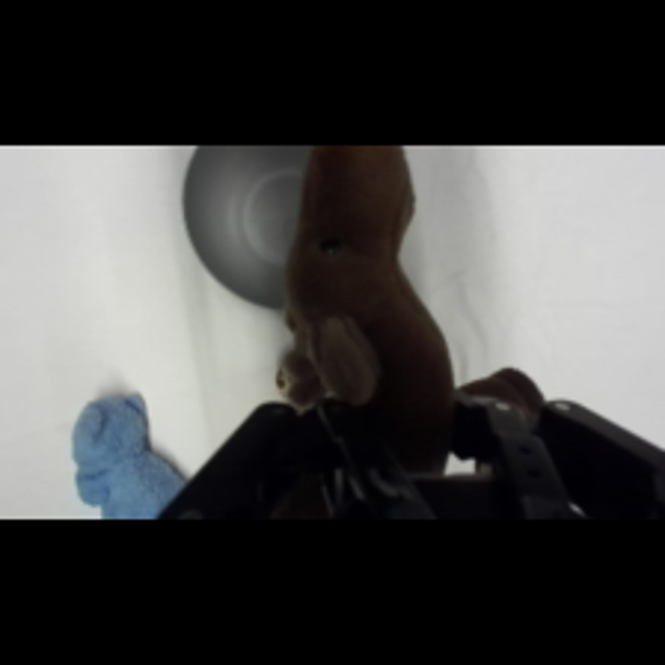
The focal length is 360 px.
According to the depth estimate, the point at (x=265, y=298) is 0.335 metres from the camera.
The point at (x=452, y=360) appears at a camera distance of 0.393 metres.
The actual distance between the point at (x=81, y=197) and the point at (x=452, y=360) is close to 0.418 metres.
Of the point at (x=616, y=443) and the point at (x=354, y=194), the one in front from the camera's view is the point at (x=616, y=443).
